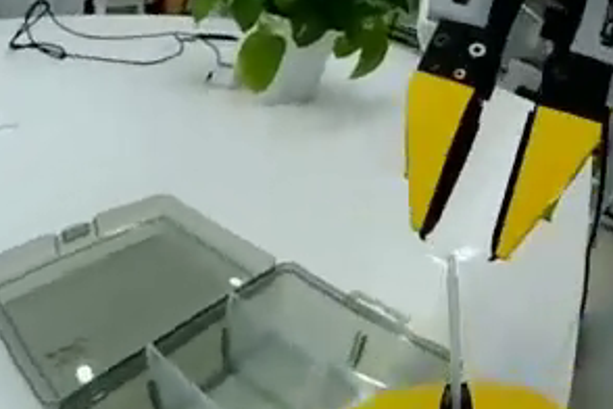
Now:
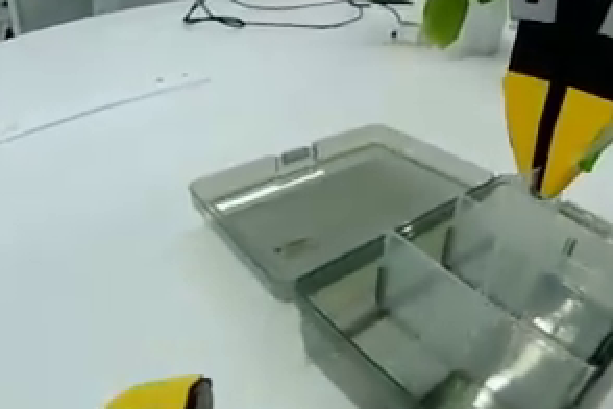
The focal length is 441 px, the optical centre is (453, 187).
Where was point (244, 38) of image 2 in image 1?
[64, 72]
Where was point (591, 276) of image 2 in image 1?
[378, 381]
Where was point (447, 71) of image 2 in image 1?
[256, 123]
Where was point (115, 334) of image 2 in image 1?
out of view
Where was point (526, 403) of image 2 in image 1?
out of view
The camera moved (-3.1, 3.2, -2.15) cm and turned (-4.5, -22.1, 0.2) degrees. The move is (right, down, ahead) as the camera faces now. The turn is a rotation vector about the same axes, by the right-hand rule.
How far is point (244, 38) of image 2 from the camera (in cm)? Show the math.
Same point in image 1: (64, 72)
Lens distortion: too large to triangulate
Depth: about 61.1 cm
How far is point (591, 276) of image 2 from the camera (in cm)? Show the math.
Same point in image 1: (378, 381)
Lens distortion: too large to triangulate
Depth: about 25.4 cm
